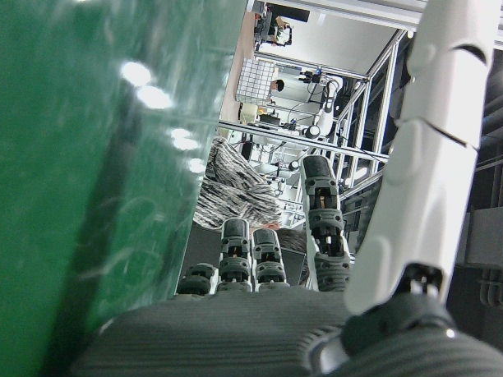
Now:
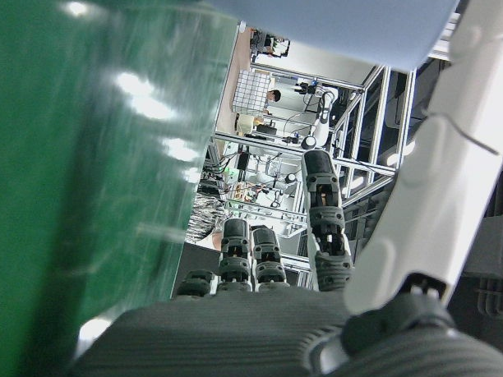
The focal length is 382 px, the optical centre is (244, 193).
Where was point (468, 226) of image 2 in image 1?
moved
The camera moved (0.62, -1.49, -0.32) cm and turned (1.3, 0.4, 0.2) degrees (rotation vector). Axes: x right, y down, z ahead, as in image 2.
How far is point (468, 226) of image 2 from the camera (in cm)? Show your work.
In image 1: it moved, so can't triangulate
Depth by eye ≈ 6.8 cm
